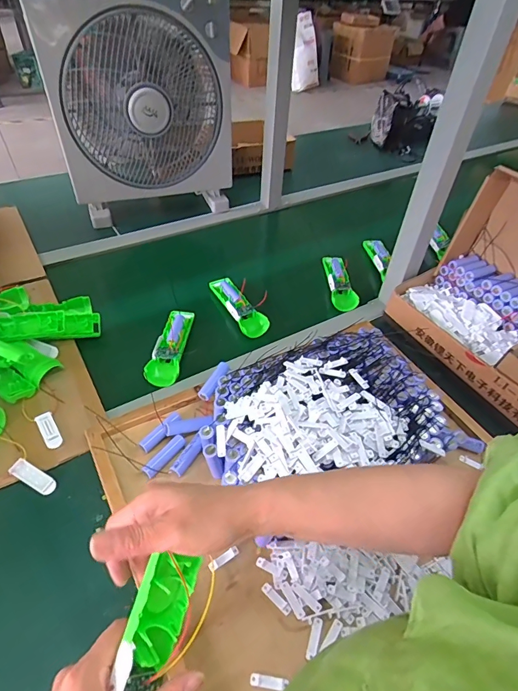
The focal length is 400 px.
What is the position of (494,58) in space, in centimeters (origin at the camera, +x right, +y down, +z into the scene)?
(33.2, -40.4, 56.8)

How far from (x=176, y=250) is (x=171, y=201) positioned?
0.808 feet

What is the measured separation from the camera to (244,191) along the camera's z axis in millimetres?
1188

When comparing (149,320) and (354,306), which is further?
(149,320)

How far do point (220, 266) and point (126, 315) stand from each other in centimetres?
29.3

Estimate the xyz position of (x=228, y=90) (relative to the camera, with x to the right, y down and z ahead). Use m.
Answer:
(-0.068, -0.568, 0.897)

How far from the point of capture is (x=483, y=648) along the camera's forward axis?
22.9 cm

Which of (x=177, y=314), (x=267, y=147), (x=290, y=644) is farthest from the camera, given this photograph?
(x=267, y=147)

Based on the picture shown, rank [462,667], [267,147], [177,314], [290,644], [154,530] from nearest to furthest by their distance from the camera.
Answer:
[462,667] → [154,530] → [290,644] → [177,314] → [267,147]

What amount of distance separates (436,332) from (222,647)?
52.8cm

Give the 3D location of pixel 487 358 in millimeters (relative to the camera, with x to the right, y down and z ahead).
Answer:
(365, 21, 640)

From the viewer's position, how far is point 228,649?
1.323ft

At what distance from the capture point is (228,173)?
99.5 cm

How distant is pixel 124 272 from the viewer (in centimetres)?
105.6

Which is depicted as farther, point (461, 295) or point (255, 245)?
point (255, 245)

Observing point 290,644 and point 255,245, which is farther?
point 255,245

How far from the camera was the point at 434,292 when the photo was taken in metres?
0.736

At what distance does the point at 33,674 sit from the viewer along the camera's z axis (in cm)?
39.8

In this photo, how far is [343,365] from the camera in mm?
578

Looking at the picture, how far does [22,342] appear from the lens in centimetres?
63.4

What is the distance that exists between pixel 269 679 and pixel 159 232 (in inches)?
36.69

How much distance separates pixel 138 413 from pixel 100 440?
6.1 cm

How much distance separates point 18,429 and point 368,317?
1.992 ft
